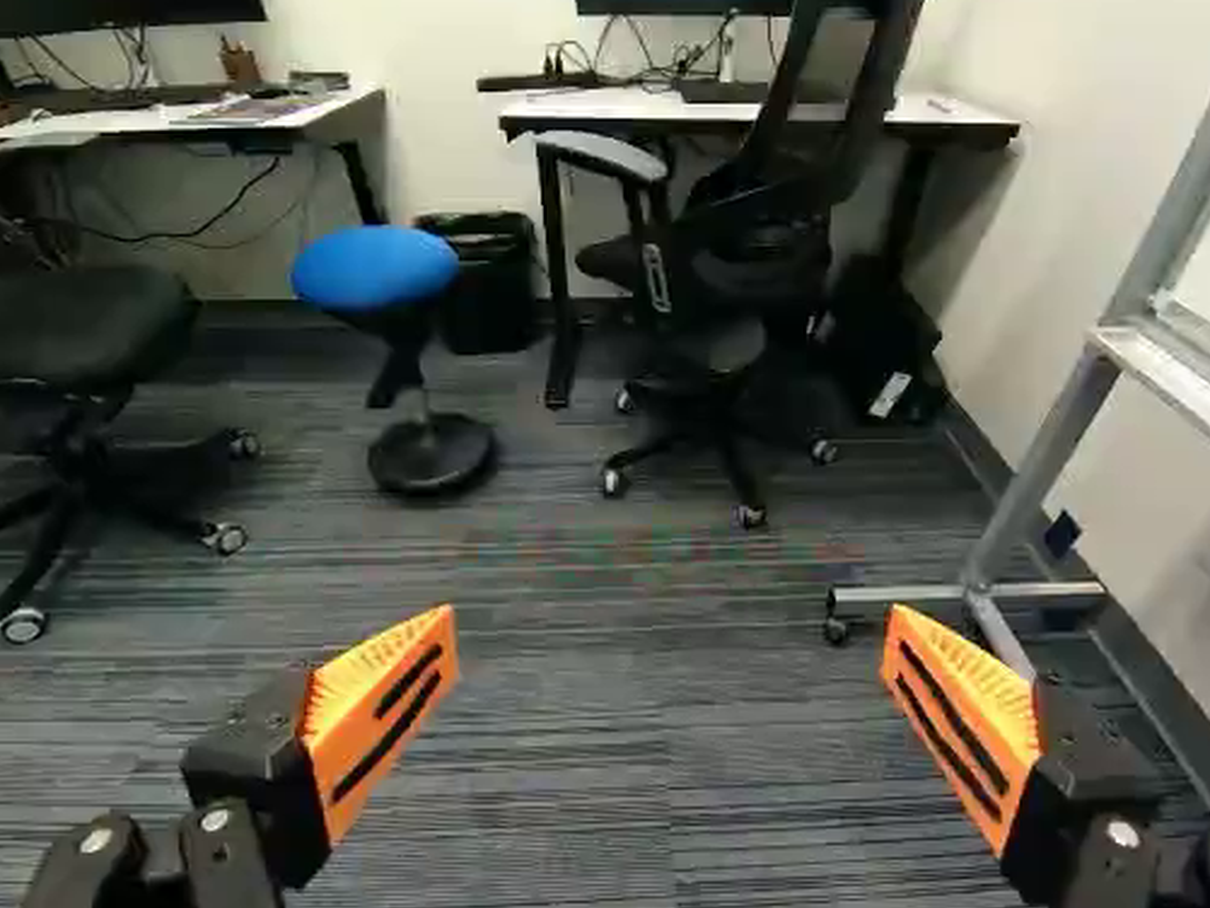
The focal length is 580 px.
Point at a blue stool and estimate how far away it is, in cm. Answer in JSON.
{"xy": [428, 447], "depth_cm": 146.6}
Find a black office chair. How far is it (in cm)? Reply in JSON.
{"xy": [733, 283], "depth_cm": 110.2}
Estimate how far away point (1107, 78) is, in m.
1.111
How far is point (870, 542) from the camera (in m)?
1.364
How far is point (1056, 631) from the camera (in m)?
1.176
